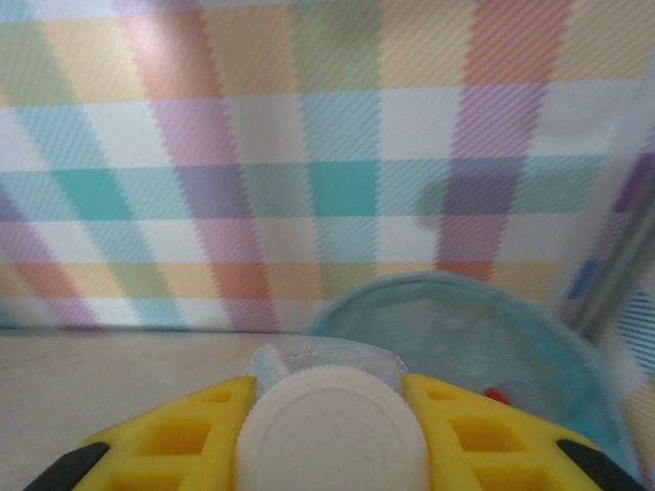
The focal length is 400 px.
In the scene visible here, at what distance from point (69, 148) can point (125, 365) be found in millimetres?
385

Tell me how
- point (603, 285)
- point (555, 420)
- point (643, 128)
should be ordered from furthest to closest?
point (603, 285) > point (643, 128) > point (555, 420)

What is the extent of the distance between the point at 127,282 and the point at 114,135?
28.6 centimetres

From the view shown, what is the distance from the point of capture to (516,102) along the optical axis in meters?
0.433

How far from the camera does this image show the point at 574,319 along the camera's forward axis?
0.664 metres

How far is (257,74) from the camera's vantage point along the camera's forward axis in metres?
0.431

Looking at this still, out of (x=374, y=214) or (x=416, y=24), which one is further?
(x=374, y=214)

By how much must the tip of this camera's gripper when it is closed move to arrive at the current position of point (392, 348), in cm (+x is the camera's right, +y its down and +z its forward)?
(7.8, 8.1, 36.6)

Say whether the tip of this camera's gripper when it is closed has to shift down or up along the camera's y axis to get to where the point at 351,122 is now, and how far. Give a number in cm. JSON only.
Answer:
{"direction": "up", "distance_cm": 17.8}

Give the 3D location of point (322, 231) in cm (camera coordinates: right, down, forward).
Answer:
(0.0, -2.2, 57.7)

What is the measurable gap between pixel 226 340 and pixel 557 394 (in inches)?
20.83

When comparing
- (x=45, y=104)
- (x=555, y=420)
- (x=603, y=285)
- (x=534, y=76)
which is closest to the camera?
(x=555, y=420)

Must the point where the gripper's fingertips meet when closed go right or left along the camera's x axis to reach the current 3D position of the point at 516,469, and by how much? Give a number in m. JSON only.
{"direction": "right", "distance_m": 0.025}

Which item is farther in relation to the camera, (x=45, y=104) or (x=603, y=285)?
(x=603, y=285)

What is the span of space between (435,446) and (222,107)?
46.0 cm

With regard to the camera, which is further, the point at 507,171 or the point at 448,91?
the point at 507,171

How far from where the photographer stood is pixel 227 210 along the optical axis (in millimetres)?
562

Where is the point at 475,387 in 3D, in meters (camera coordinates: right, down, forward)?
(0.177, 0.163, 0.463)

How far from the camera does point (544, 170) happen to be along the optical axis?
0.486m

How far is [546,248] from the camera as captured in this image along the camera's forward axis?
569 mm

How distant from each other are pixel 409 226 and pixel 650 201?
28.9cm

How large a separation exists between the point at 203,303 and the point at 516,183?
1.734 feet

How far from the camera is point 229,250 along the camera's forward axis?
614mm

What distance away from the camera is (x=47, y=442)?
60.8 cm

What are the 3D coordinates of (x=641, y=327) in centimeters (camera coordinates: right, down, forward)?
(43.7, 11.1, 54.7)

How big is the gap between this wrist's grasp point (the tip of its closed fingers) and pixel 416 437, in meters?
0.032

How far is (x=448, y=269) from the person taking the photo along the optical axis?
610 millimetres
